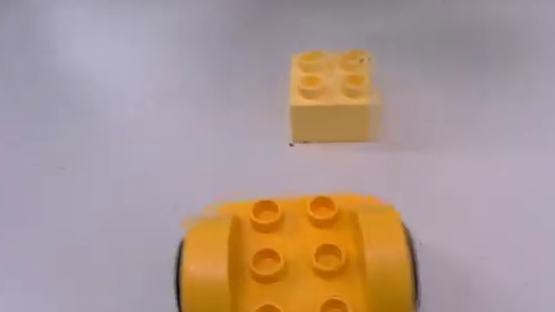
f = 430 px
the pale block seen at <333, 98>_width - 3 cm.
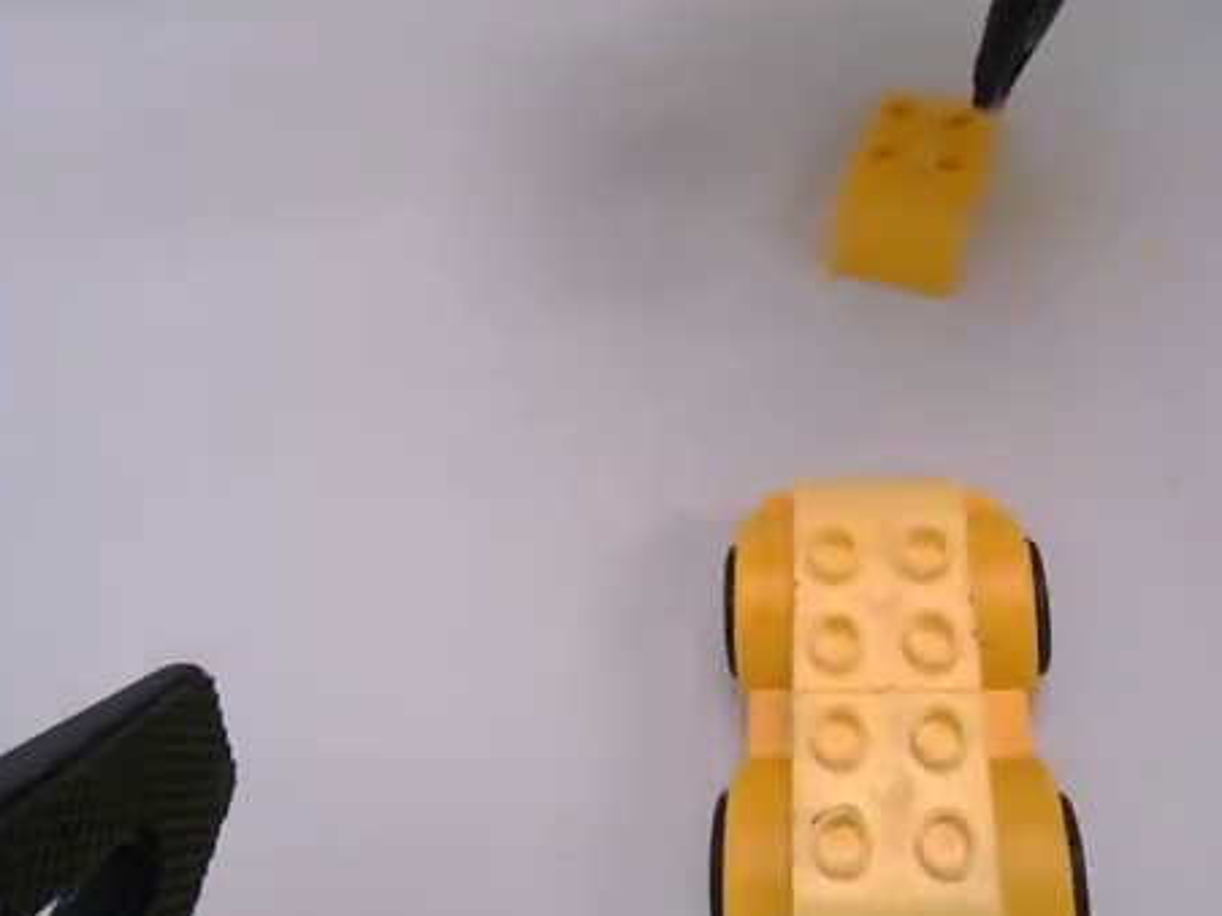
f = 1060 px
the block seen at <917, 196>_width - 3 cm.
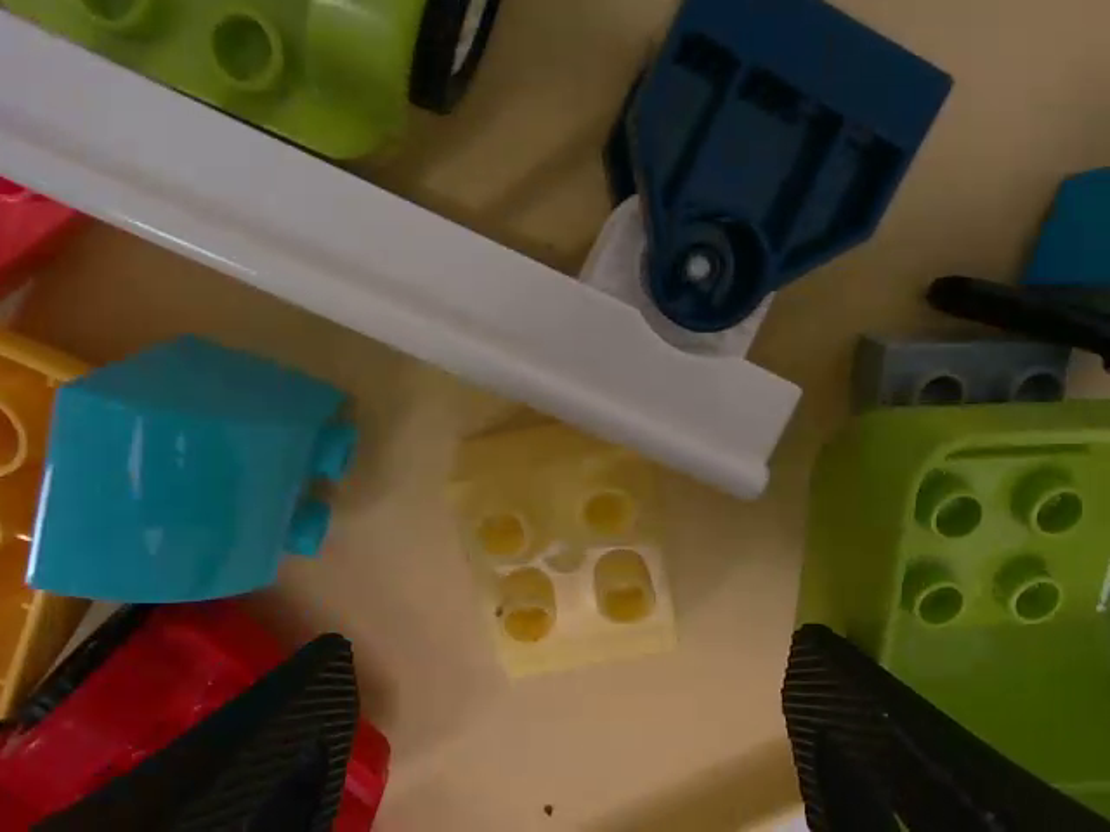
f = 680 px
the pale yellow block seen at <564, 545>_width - 3 cm.
